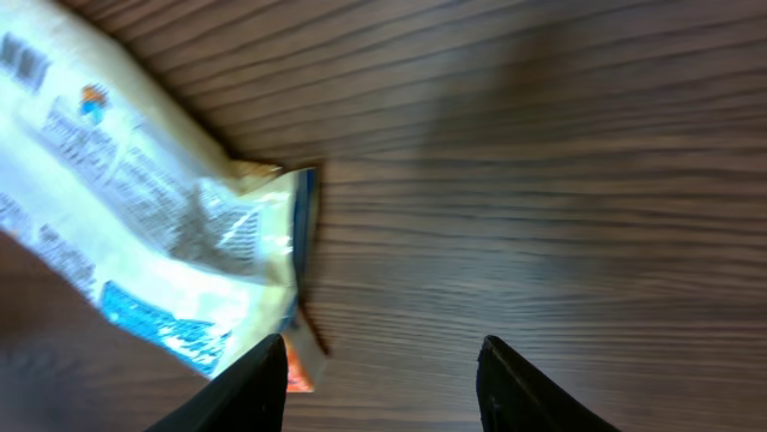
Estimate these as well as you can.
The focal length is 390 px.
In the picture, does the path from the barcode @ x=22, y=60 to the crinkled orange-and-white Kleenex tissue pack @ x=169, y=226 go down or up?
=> down
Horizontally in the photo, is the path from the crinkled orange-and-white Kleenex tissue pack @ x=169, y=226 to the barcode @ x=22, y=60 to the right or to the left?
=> left
